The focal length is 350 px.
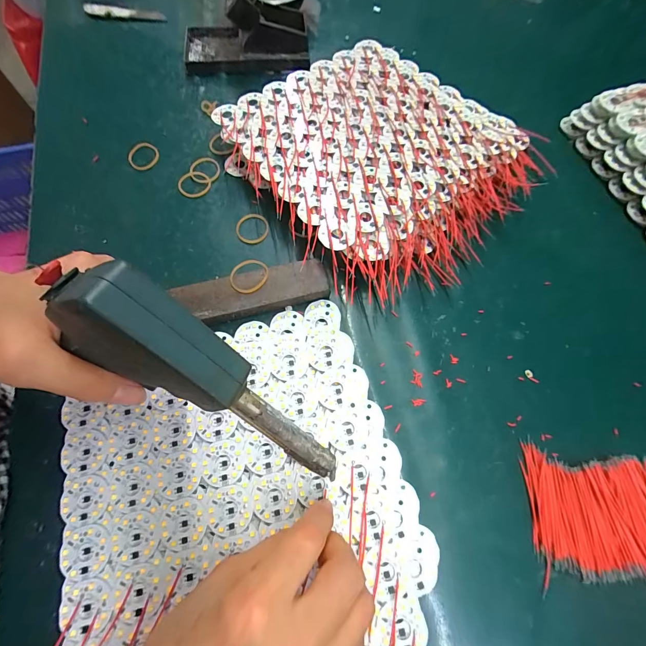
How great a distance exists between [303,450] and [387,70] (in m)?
0.398

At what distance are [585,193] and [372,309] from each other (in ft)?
0.858

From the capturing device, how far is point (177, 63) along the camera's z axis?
1.324 ft

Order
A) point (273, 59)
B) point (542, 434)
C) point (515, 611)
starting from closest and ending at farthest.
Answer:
point (515, 611), point (542, 434), point (273, 59)

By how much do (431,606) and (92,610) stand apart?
0.212m

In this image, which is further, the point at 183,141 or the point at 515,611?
the point at 183,141

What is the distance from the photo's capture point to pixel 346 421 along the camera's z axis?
263 millimetres

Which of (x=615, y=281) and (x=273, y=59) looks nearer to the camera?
(x=615, y=281)

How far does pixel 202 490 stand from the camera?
24.1 cm

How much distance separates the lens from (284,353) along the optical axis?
0.923 feet

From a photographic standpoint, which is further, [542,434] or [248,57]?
[248,57]

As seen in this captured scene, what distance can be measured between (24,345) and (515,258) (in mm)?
370

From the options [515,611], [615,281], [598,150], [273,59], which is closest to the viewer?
[515,611]

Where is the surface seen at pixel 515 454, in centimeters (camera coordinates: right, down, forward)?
(14.7, 10.1, 26.4)

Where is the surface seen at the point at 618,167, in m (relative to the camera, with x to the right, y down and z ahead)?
(0.298, -0.157, 0.350)

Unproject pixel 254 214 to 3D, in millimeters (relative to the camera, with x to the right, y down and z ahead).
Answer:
(-67, -106, 339)

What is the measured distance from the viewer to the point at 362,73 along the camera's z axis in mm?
375

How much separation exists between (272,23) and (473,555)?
21.22 inches

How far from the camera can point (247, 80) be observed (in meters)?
0.408

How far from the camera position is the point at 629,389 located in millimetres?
284

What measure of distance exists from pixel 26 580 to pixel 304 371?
226 mm

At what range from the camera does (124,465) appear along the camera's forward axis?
24.4 centimetres

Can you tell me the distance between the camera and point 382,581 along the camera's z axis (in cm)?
22.6
